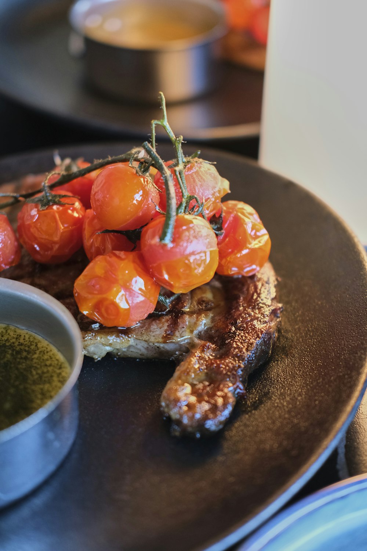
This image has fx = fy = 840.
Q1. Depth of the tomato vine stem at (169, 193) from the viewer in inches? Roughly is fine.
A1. 11 inches.

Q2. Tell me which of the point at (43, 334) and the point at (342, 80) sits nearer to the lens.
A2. The point at (43, 334).

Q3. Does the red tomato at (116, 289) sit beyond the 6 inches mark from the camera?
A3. Yep.

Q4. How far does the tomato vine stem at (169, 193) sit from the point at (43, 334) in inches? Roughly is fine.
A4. 3 inches.

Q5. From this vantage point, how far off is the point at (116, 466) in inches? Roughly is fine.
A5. 11 inches.

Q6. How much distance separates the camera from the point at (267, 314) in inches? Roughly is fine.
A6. 13 inches.

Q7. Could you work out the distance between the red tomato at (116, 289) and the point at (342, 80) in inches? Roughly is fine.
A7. 7 inches.

